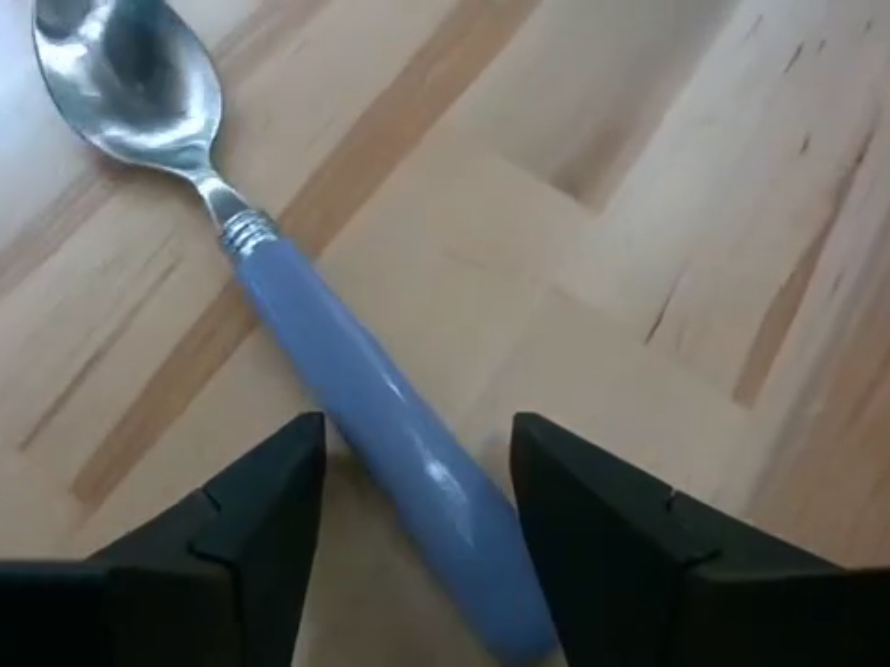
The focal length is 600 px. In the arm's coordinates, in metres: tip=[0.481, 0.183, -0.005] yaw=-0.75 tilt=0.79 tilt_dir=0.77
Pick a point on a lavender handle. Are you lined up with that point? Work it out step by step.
Lavender handle: pixel (329, 352)
Going straight down, the gripper lands at: (426, 443)
Gap right in the picture ≈ -0.018 m
Gap up in the picture ≈ 0.015 m
Picture right, in the arm's axes = (cos(yaw), sin(yaw)) = (cos(-0.75), sin(-0.75)) = (0.732, -0.682)
Picture up, in the arm's axes = (-sin(yaw), cos(yaw)) = (0.682, 0.732)
Move = gap right × picture right + gap up × picture up = -0.018 × (0.732, -0.682) + 0.015 × (0.682, 0.732) = (-0.003, 0.023) m
New position = tip + move = (0.481, 0.183) + (-0.003, 0.023) = (0.478, 0.206) m
Length of the move = √((-0.003)² + 0.023²) = 0.023 m
Lined up (within 0.02 m)? 0.023 ≥ 0.02, so no
